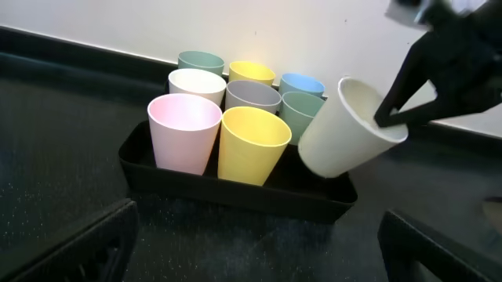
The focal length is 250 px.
**Question:** Please work out how wide the pink cup @ (185, 114) is. I need it in centimetres.
**Answer:** 6.8 centimeters

**Question:** Say the depth of the white cup @ (343, 139). I need it in centimetres.
**Answer:** 25.3 centimeters

**Question:** Need the farther of the green cup @ (299, 99) and the yellow cup @ (245, 145) from the camera.
**Answer:** the green cup

**Question:** What depth would a depth sensor at the camera report for the pink cup @ (185, 114)? I need it in centimetres.
**Answer:** 30.9 centimeters

